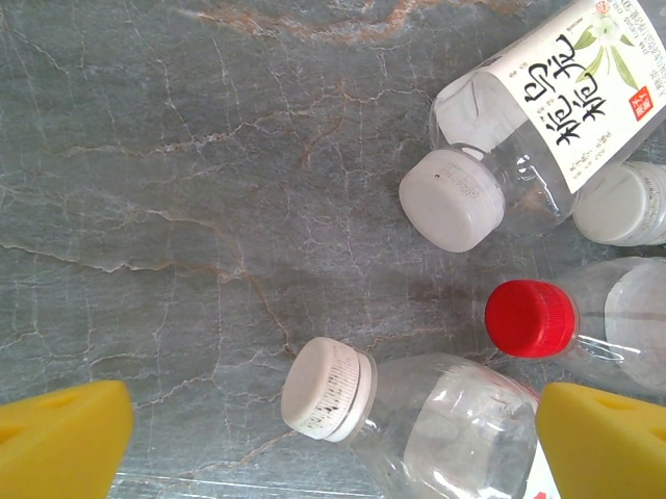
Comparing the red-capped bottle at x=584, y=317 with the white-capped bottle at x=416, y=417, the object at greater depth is the red-capped bottle.
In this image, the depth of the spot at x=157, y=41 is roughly 15.3 cm.
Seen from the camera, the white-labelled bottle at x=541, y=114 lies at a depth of 15.3 cm.
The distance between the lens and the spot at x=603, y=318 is 17.0 cm.
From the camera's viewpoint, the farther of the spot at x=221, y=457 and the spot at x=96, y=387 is the spot at x=221, y=457.
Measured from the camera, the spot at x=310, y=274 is 17.2 cm away.
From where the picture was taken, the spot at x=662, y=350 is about 17.7 cm away.
